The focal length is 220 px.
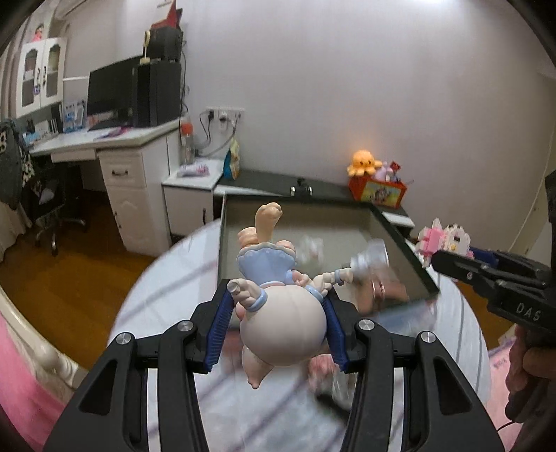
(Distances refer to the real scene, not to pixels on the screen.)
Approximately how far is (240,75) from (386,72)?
0.884 meters

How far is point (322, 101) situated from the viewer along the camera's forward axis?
3.642 ft

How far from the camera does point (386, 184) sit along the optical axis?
1.162 m

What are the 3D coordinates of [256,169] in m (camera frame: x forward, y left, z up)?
(1.386, 0.141, 0.372)

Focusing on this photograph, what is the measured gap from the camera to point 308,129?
4.001 ft

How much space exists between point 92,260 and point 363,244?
1503 millimetres

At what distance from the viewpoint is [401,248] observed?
31.1cm

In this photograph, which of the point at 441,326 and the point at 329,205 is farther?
the point at 329,205

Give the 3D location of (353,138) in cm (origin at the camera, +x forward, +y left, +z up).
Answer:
(122.7, -47.3, 54.7)

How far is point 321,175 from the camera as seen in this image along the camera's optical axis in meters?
1.380

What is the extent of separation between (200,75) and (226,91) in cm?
20.8

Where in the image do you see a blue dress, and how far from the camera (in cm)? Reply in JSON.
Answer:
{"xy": [267, 267], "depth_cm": 11.6}

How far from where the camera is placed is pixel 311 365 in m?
0.168

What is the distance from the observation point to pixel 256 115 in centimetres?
118.4

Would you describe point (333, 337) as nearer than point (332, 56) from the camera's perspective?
Yes

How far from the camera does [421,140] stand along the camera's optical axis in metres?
1.167

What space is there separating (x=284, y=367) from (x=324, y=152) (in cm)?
129.5

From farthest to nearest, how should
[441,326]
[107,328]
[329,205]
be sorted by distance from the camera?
[107,328]
[329,205]
[441,326]
